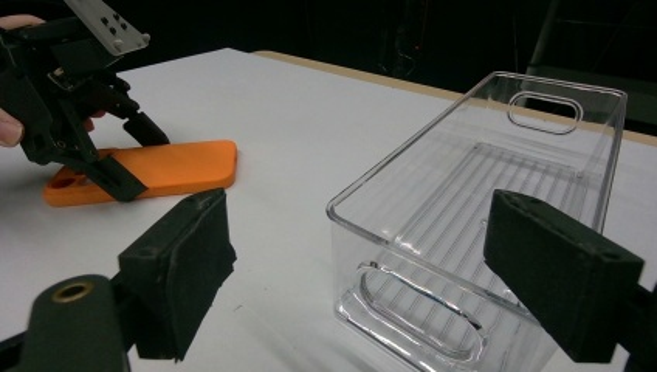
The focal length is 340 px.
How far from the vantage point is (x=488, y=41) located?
1605 mm

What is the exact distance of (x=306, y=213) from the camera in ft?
0.854

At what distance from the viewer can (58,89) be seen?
234 millimetres

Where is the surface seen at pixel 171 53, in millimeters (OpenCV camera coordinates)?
(-529, -446, 1133)

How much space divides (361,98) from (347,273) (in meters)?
0.341

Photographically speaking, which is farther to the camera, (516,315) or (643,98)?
(643,98)

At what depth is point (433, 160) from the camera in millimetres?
244

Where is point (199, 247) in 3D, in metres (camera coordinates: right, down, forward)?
(-0.029, 0.014, 0.075)

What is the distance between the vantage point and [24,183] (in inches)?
11.70

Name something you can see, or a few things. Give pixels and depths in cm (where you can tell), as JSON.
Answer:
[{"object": "case", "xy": [178, 166], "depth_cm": 29.5}, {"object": "clear bin", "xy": [403, 148]}]

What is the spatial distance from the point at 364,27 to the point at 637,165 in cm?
148.3

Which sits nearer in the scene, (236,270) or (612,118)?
(236,270)

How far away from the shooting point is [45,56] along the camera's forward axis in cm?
22.7

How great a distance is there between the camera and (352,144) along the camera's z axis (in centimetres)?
35.1

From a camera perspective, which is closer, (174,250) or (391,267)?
(174,250)

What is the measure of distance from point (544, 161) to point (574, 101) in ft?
0.197

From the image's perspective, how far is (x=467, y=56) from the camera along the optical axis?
1.686m

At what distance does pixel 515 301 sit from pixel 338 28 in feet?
5.387
